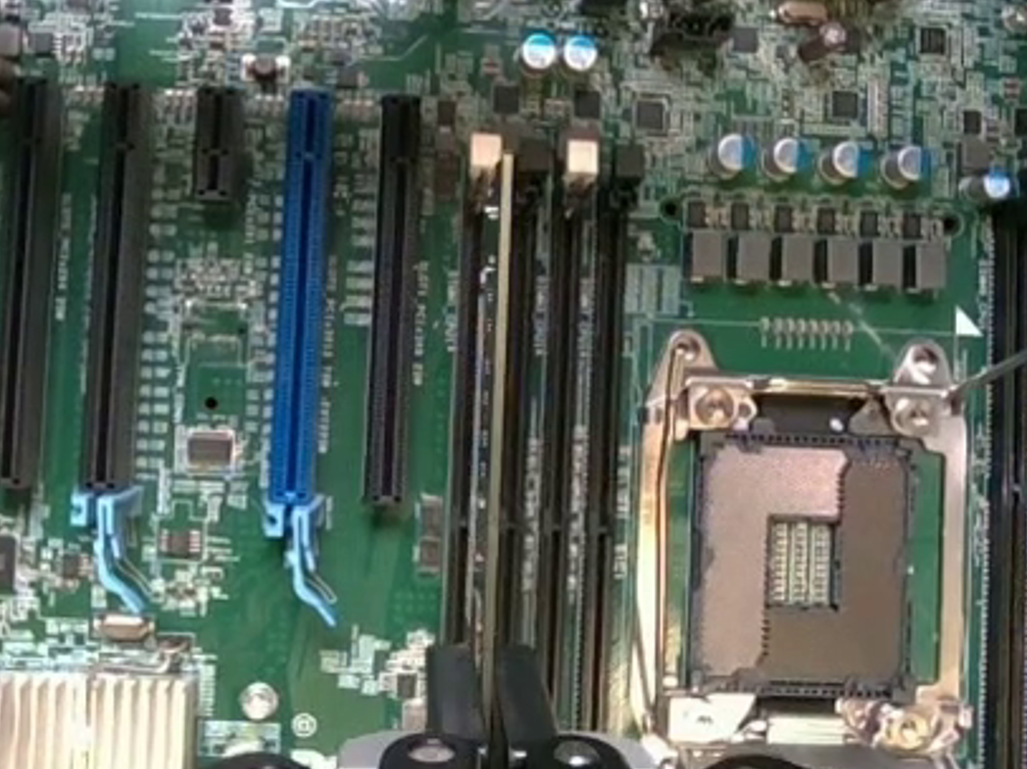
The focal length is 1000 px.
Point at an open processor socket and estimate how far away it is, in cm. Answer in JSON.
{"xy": [798, 547], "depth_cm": 22.8}
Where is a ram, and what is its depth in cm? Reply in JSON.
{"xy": [491, 368], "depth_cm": 22.3}
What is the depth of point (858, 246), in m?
0.229
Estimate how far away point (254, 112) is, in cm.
23.0
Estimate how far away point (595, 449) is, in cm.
22.6
